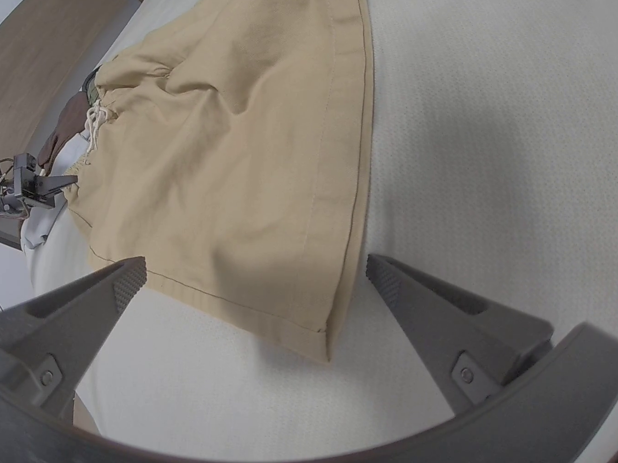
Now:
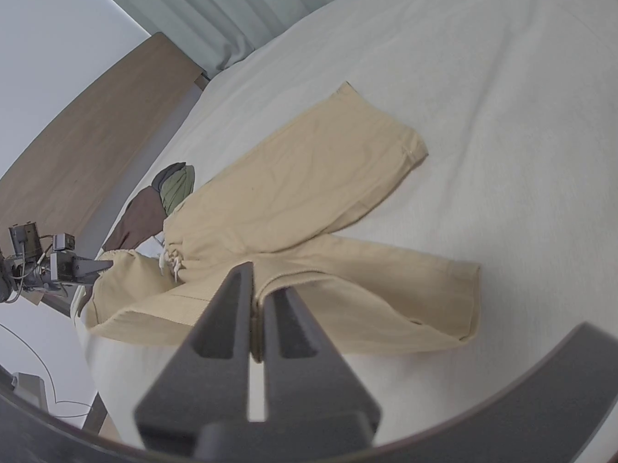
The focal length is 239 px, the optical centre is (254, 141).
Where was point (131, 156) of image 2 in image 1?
[67, 74]
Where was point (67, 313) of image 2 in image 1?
[19, 247]
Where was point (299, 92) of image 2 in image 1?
out of view
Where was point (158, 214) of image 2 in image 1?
[84, 111]
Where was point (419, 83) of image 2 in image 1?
out of view
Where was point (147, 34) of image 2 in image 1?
out of view
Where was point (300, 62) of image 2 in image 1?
out of view
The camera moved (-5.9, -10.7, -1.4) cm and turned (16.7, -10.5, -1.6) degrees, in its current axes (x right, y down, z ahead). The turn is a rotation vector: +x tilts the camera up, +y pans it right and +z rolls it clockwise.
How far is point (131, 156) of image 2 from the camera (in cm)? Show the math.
Match in image 1: (67, 74)
Lens distortion: too large to triangulate
Depth by eye ≈ 106.0 cm
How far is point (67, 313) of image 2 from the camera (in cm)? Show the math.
Match in image 1: (19, 247)
Lens distortion: too large to triangulate
Depth by eye ≈ 64.9 cm
